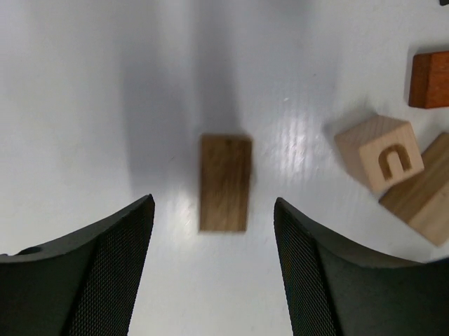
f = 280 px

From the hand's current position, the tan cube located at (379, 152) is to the right.
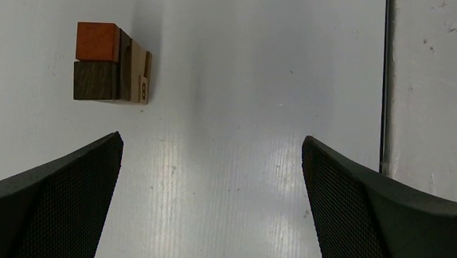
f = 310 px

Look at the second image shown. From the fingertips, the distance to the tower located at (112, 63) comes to 135 mm.
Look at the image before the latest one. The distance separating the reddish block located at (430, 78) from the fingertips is 135 mm.
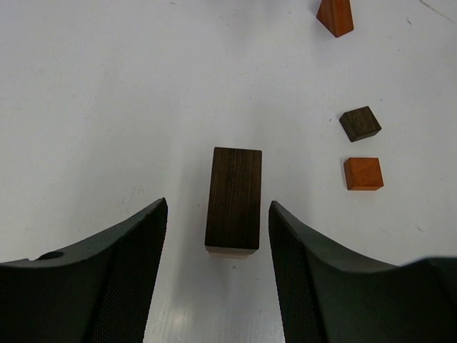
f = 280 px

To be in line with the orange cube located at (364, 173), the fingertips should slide 135 mm right.
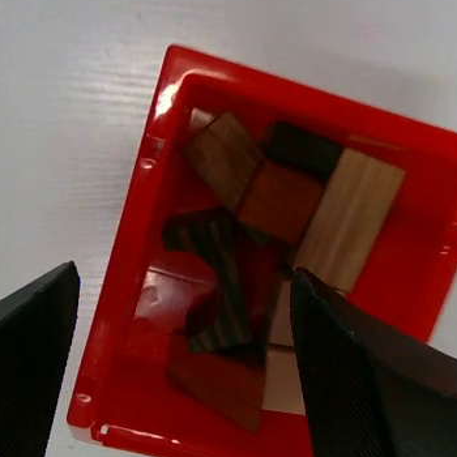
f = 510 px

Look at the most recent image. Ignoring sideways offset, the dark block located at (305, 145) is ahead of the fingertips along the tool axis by 83 mm.
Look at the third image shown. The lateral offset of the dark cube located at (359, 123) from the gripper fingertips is 141 mm right.
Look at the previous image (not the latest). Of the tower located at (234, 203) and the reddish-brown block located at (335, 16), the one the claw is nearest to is the tower.
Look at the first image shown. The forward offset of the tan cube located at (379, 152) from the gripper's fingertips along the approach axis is 17 mm.
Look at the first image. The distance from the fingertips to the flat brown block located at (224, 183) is 15 mm.
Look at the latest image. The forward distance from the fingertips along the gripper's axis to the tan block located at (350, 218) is 60 mm.
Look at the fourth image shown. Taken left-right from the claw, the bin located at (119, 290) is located 24 mm left.
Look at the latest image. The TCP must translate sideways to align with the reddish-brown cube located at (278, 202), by 39 mm right.
